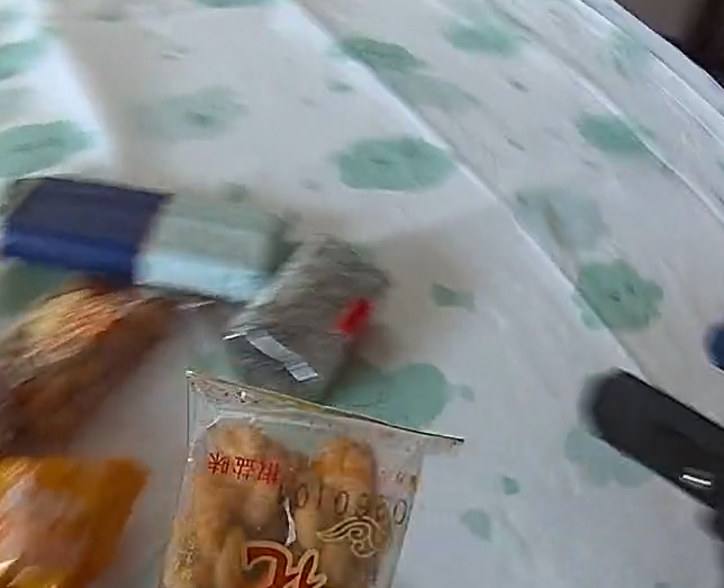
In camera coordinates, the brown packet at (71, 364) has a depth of 21.5 cm.
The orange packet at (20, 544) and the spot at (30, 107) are 25.9 cm apart.
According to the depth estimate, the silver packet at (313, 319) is 24.8 cm from the camera.
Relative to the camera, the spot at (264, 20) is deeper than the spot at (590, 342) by 13.1 cm.
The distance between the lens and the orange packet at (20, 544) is 15.9 cm.
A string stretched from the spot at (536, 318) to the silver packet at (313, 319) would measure 11.4 cm.
